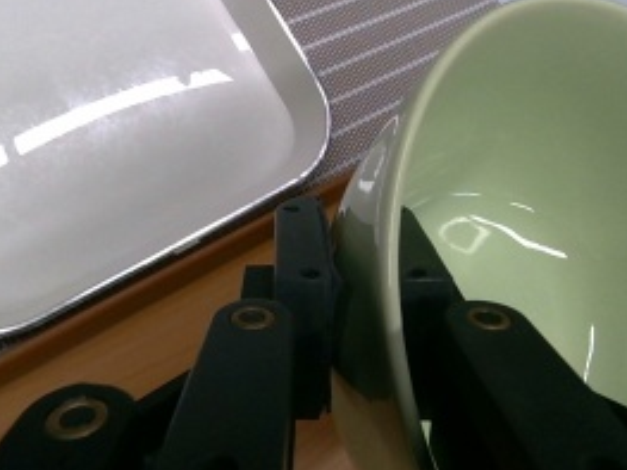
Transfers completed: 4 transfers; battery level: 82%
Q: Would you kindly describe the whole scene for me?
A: A black two-fingered gripper is pinching the edge of a glossy green bowl-like container on the right. To the left is a shiny, pale tray with rounded corners and a metallic-looking rim. Beneath them are a brown wooden-looking surface and a grey woven material with light stripes.
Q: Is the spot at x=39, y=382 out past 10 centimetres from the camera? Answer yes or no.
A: Yes.
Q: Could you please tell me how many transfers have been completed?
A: 4 transfers have been completed.
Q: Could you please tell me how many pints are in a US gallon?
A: There are 8 US pints in a US gallon.
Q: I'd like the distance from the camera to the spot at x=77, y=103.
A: 17.2 centimetres.
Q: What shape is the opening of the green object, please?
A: Its opening is round.
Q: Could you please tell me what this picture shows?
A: A black robotic gripper is holding the rim of a glossy light green bowl beside a shiny, pale tray.
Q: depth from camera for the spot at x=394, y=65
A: 23.0 centimetres.
